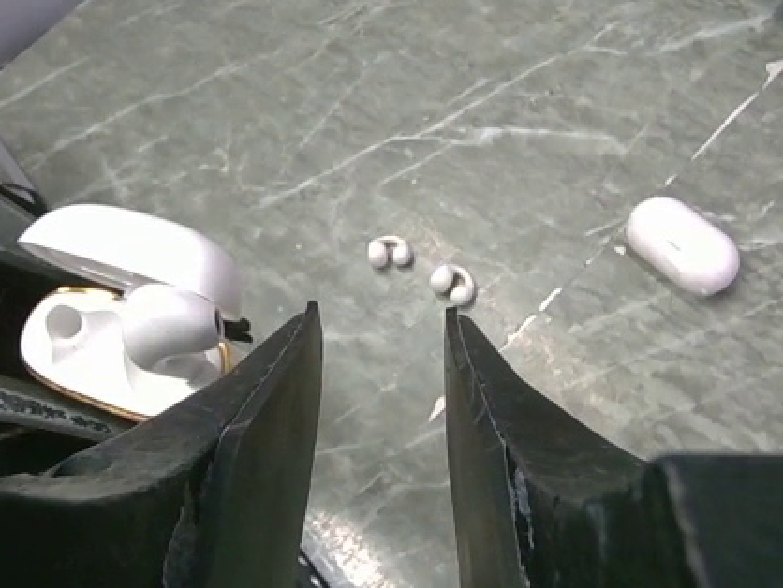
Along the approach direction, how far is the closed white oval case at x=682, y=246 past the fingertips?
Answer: roughly 7.1 inches
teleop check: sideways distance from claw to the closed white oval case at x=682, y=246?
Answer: right: 6.2 inches
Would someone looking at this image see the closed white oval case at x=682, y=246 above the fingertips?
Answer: yes
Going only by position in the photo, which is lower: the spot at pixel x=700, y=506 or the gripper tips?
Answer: the spot at pixel x=700, y=506
